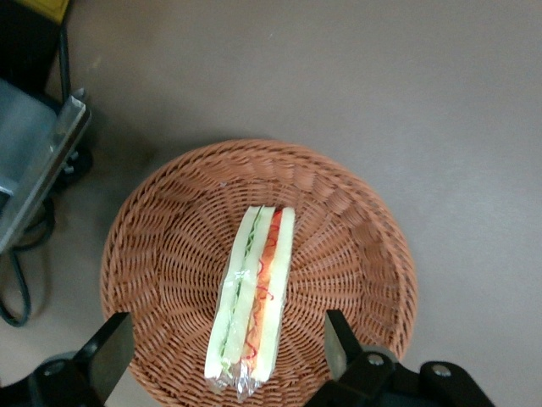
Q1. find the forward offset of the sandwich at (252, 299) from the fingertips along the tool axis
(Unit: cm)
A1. 9.0 cm in the pointing direction.

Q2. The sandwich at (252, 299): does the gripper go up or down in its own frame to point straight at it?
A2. The gripper should go down.

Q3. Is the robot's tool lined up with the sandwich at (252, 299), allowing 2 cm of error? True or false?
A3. false

